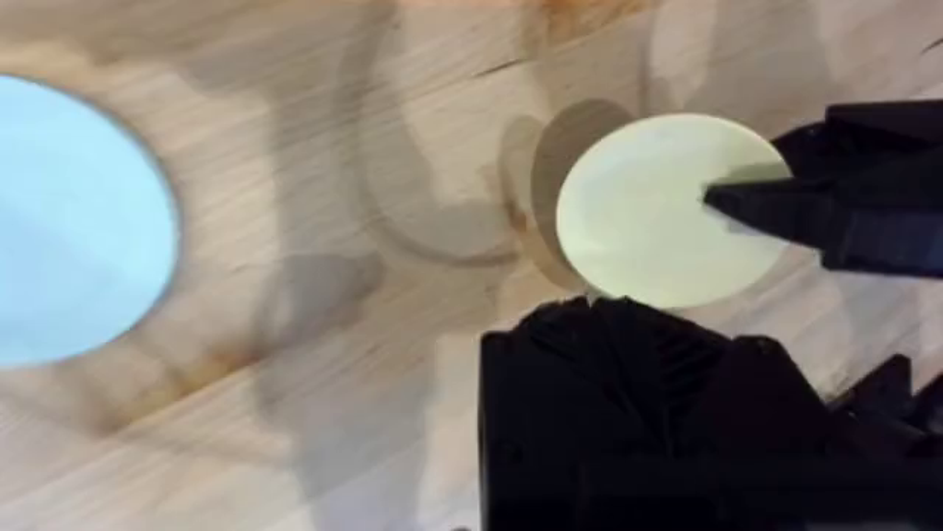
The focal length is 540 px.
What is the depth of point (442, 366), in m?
0.317
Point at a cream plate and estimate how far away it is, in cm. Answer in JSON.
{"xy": [665, 207], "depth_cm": 26.4}
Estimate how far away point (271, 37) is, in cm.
23.5
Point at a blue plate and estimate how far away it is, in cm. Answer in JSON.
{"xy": [67, 221], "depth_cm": 21.9}
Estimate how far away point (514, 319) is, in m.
0.330
